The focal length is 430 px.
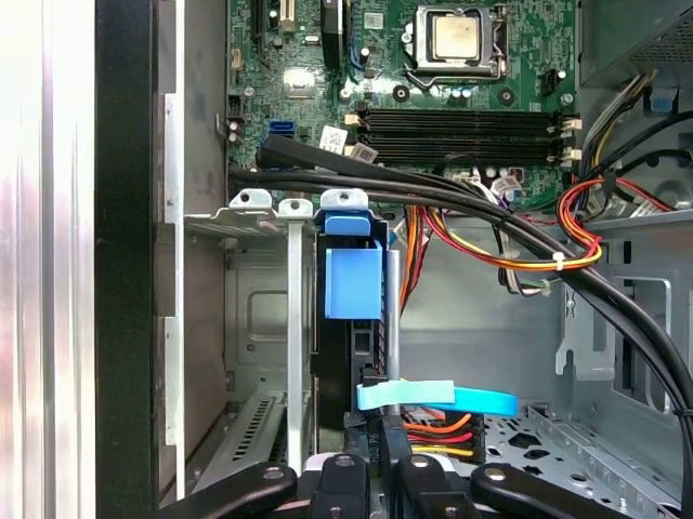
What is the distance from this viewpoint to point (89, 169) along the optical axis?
308 millimetres

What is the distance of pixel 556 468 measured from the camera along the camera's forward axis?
0.234 metres

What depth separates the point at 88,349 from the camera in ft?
1.017

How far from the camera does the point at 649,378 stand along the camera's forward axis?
0.957 feet

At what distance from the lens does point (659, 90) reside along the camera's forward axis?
0.313 metres

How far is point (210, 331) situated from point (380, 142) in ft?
0.547

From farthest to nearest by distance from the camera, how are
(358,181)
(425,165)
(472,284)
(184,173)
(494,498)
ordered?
(472,284) → (425,165) → (358,181) → (184,173) → (494,498)

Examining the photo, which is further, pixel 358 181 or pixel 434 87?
pixel 434 87

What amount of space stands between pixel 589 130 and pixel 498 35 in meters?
0.094

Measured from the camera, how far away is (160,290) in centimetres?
14.4

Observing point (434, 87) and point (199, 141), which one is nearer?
point (199, 141)

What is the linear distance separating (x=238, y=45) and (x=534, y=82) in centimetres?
21.0

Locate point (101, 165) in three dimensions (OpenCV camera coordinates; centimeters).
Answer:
(-7.9, -3.2, 13.7)

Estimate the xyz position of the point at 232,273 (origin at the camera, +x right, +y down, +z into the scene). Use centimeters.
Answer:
(-8.2, 0.6, 30.8)

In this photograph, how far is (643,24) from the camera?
0.249 metres

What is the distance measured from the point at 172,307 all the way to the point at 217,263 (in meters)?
0.144

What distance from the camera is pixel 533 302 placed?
0.320 m
